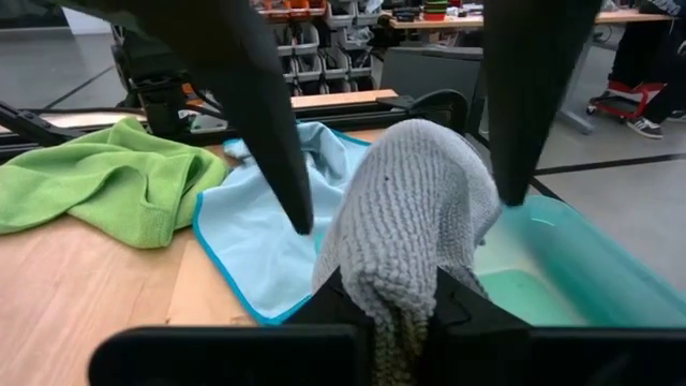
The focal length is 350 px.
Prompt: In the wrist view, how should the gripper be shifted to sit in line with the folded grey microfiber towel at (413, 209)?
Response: Move 0.007 m to the right and 0.021 m up.

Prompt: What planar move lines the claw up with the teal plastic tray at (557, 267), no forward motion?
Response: Just 0.152 m to the right and 0.090 m down.

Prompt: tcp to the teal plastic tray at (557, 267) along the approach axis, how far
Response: Something like 0.132 m.

